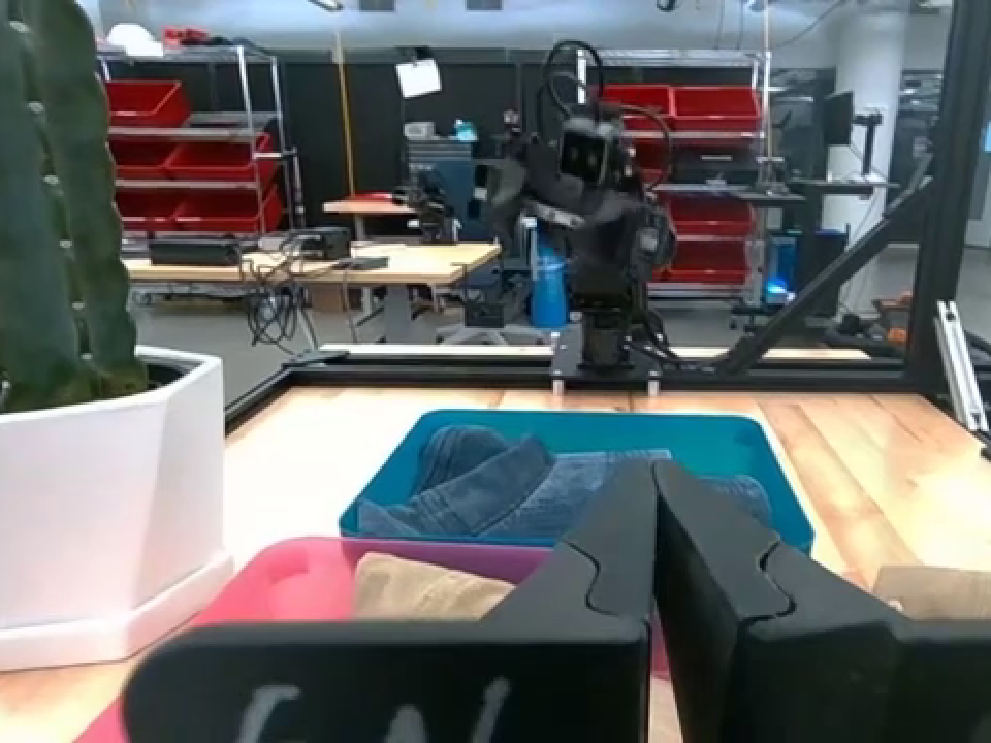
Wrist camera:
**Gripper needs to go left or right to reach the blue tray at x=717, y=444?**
Right

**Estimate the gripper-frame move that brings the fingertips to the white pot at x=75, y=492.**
26.9 centimeters to the left, then 11.1 centimeters down, then 19.3 centimeters forward

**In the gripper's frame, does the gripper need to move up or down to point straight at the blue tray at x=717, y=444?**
Down

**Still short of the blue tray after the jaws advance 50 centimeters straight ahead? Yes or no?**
No

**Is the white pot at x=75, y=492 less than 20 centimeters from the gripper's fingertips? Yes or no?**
No

